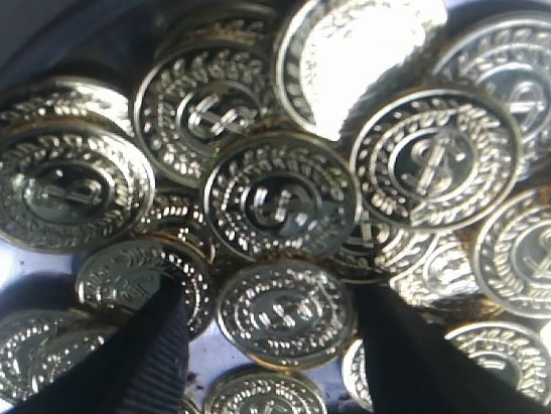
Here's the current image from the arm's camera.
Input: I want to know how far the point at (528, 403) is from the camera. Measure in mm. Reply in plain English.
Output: The camera is separated from the point at (528, 403) by 73 mm.
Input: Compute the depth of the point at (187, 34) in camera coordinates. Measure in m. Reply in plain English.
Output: Measured from the camera, the point at (187, 34) is 0.089 m away.
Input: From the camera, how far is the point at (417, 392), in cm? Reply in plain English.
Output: The distance between the lens and the point at (417, 392) is 8.5 cm.
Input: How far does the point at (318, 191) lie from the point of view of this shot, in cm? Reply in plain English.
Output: Relative to the camera, the point at (318, 191) sits at a depth of 10.1 cm.
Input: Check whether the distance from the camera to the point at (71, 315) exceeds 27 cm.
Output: no
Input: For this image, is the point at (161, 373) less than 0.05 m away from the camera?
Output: no
